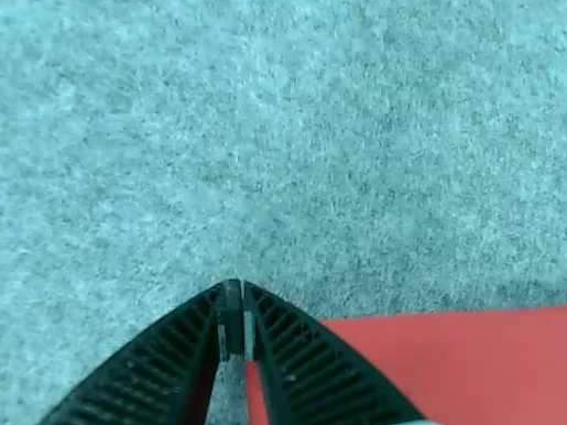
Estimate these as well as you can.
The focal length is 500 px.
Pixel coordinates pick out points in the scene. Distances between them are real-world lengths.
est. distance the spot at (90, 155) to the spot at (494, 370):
14 cm
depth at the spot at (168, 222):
15 cm
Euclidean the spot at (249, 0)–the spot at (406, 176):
8 cm
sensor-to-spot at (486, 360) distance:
16 cm
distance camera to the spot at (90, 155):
14 cm
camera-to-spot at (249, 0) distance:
16 cm
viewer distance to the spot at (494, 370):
16 cm
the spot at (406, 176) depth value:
18 cm
